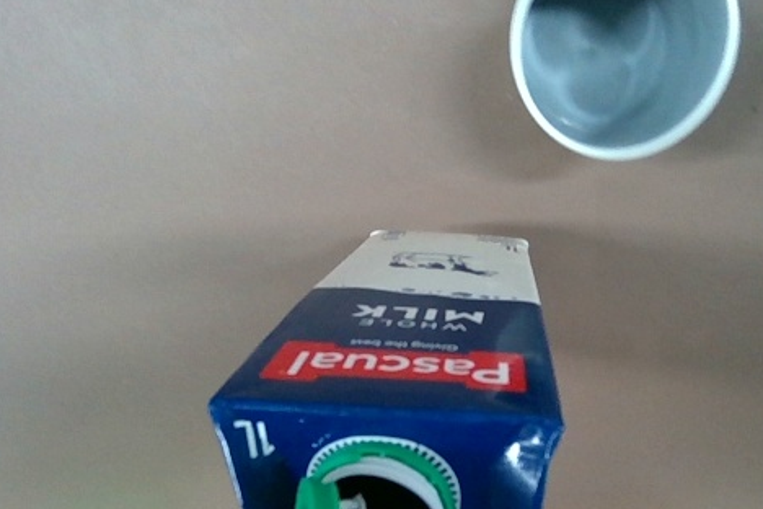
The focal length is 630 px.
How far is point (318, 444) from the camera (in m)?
0.116
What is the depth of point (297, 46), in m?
0.330
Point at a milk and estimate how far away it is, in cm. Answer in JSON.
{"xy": [392, 408], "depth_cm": 11.4}
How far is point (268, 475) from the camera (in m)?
0.120
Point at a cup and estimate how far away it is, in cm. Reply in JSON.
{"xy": [621, 41], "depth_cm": 31.2}
